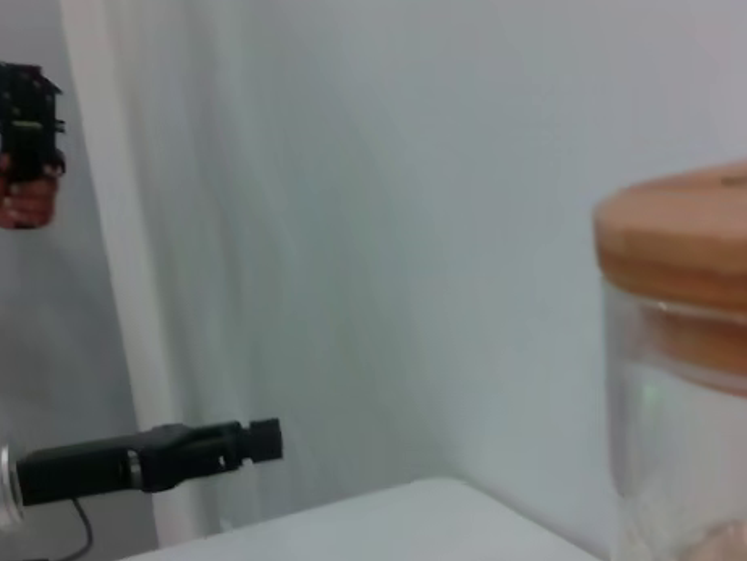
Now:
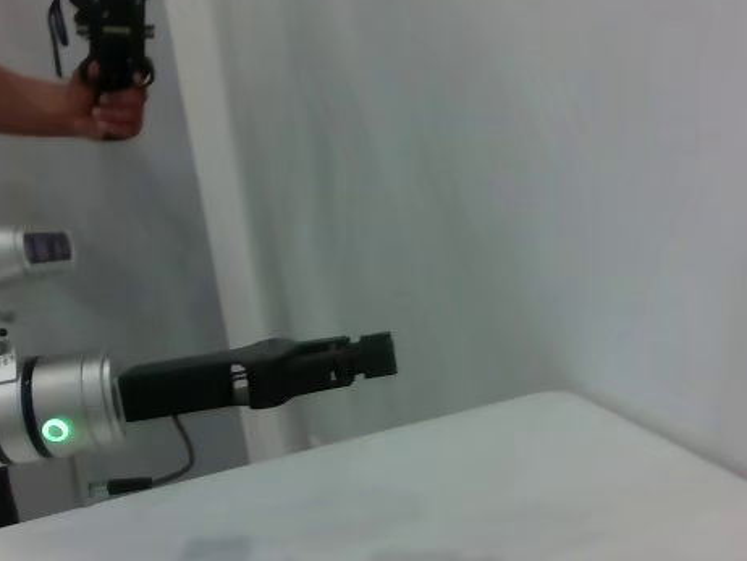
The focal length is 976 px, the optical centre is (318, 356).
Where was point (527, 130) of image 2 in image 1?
[415, 227]
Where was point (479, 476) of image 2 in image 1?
[372, 552]
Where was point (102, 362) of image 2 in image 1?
[1, 449]
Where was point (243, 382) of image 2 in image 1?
[136, 467]
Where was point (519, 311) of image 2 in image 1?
[413, 394]
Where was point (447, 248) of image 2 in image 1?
[346, 334]
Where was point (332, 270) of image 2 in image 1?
[240, 354]
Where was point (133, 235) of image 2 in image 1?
[44, 318]
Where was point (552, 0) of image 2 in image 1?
[433, 113]
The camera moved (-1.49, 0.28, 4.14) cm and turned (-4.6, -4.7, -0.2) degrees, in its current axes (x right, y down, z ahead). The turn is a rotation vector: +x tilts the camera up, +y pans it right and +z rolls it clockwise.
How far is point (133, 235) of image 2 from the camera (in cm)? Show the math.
Same point in image 1: (44, 318)
Lens distortion: small
With the camera's turn undone = (44, 318) rotated by (4.6, 4.7, 0.2) degrees = (127, 240)
Shift in x = 127 - 133 = -6 px, too small to triangulate
Depth by eye ~ 181.4 cm
